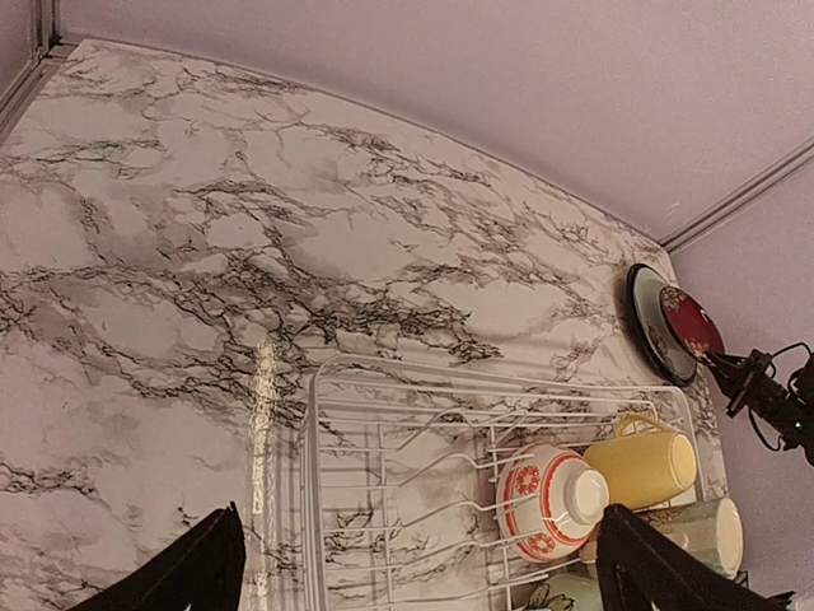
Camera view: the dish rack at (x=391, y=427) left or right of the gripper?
left

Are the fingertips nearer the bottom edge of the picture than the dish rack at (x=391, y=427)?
yes

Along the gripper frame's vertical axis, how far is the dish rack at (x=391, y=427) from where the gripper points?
down 145 mm

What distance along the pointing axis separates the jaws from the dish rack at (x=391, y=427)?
around 217 mm

